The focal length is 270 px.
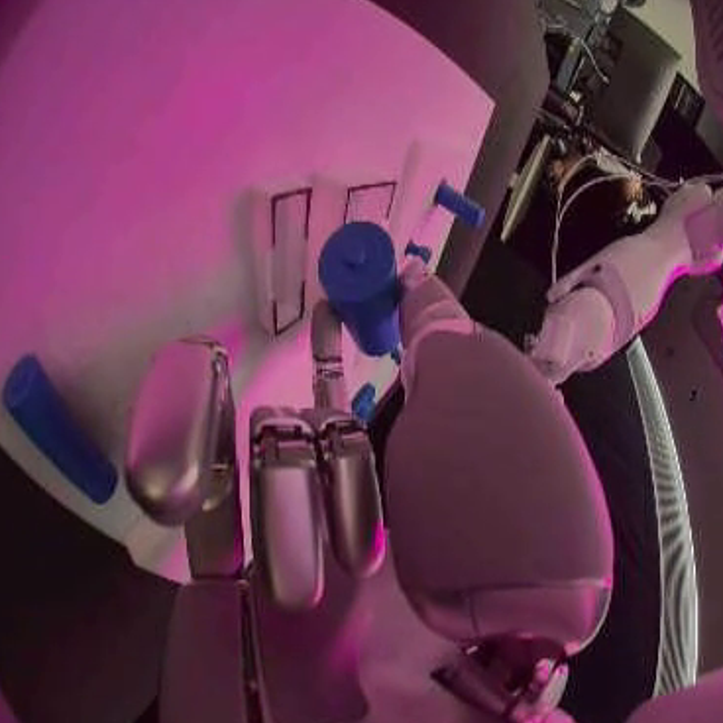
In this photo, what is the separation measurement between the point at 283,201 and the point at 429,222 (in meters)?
0.171

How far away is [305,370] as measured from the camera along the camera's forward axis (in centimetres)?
18.7

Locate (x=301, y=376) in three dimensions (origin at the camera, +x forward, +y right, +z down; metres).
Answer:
(0.186, -0.043, 0.008)

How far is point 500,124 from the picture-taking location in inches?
10.62

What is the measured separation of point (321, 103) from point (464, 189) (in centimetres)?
25.6

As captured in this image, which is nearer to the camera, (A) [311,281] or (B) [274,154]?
(B) [274,154]

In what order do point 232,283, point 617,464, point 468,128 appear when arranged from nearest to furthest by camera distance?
point 232,283 < point 468,128 < point 617,464

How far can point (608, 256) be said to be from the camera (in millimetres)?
259

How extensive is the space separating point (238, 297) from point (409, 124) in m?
0.127

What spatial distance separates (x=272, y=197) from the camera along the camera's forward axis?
0.281ft

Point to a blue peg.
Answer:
[59, 429]

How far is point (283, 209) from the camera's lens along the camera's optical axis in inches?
3.60

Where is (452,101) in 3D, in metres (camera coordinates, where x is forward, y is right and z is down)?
(0.157, 0.065, -0.159)

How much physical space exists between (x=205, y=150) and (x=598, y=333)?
39.5 centimetres

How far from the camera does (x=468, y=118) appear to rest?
188 millimetres

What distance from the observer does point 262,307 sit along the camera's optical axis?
4.67 inches

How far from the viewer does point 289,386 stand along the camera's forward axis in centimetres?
17.9

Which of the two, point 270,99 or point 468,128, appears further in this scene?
point 468,128
